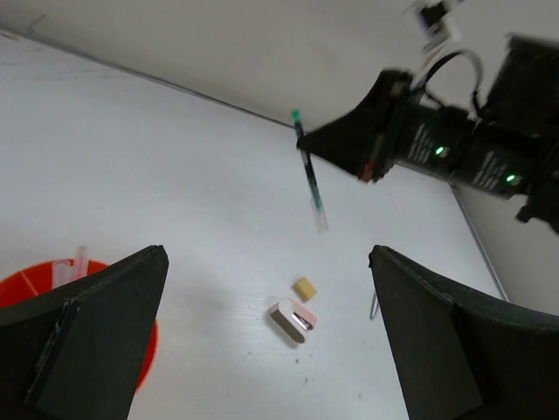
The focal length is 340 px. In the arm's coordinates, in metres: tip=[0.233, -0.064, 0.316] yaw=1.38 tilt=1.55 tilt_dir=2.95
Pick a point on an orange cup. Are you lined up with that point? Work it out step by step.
Orange cup: at (31, 282)
Going straight down, the gripper lands at: (150, 388)
Error right in the picture: about -0.129 m
Error up in the picture: about 0.058 m
Picture right, in the arm's axes = (cos(yaw), sin(yaw)) = (cos(1.38), sin(1.38)) = (0.190, 0.982)
Picture up, in the arm's axes = (-sin(yaw), cos(yaw)) = (-0.982, 0.190)
Move = error right * picture right + error up * picture up = -0.129 * (0.190, 0.982) + 0.058 * (-0.982, 0.190) = (-0.081, -0.116) m
Goal = tip + move = (0.233, -0.064) + (-0.081, -0.116) = (0.152, -0.180) m
Length of the move = sqrt((-0.081)^2 + (-0.116)^2) = 0.141 m
Lined up (within 0.02 m)? 0.141 >= 0.02, so no
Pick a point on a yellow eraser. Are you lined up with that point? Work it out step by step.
Yellow eraser: at (303, 288)
Going straight down, the gripper lands at: (150, 388)
Error right in the picture: about 0.192 m
Error up in the picture: about 0.155 m
Picture right, in the arm's axes = (cos(yaw), sin(yaw)) = (cos(1.38), sin(1.38)) = (0.190, 0.982)
Picture up, in the arm's axes = (-sin(yaw), cos(yaw)) = (-0.982, 0.190)
Move = error right * picture right + error up * picture up = 0.192 * (0.190, 0.982) + 0.155 * (-0.982, 0.190) = (-0.116, 0.218) m
Goal = tip + move = (0.233, -0.064) + (-0.116, 0.218) = (0.117, 0.154) m
Length of the move = sqrt((-0.116)^2 + 0.218^2) = 0.247 m
Lined up (within 0.02 m)? 0.247 >= 0.02, so no
